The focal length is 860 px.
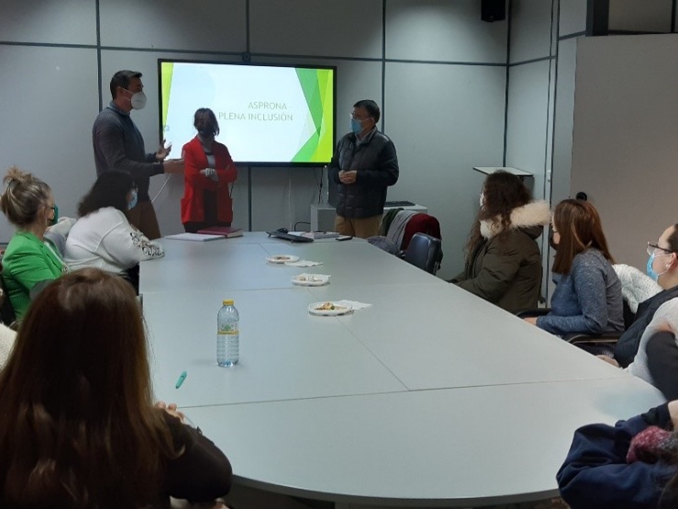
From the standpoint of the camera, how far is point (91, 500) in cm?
138

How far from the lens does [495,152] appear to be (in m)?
8.12

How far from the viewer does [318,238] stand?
19.9ft

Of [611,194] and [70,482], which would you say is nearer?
[70,482]

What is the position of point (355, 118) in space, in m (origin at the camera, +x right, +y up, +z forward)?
(0.13, 1.06, 6.78)

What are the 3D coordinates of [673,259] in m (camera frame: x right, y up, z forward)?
(1.24, -0.02, 3.12)

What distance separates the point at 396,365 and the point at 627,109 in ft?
11.9

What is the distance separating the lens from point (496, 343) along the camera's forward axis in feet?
9.62

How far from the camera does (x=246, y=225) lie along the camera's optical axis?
7.72m

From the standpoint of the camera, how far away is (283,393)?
2351 millimetres

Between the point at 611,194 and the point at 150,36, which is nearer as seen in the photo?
the point at 611,194

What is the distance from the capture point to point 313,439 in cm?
199

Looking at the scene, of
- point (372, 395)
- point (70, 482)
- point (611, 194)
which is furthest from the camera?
point (611, 194)

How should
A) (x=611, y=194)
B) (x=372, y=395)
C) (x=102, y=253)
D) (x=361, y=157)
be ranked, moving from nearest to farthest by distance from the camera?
(x=372, y=395) → (x=102, y=253) → (x=611, y=194) → (x=361, y=157)

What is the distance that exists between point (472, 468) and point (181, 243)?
4.17m

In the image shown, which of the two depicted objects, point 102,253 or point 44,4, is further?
point 44,4

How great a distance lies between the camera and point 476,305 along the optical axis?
362 centimetres

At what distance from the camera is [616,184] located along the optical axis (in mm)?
5653

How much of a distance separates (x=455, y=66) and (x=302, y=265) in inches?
153

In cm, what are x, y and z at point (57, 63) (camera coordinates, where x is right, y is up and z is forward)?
(-226, 153, 715)

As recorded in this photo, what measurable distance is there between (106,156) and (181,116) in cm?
115

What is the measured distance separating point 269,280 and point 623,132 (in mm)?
2779

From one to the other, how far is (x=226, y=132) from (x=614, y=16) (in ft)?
11.0
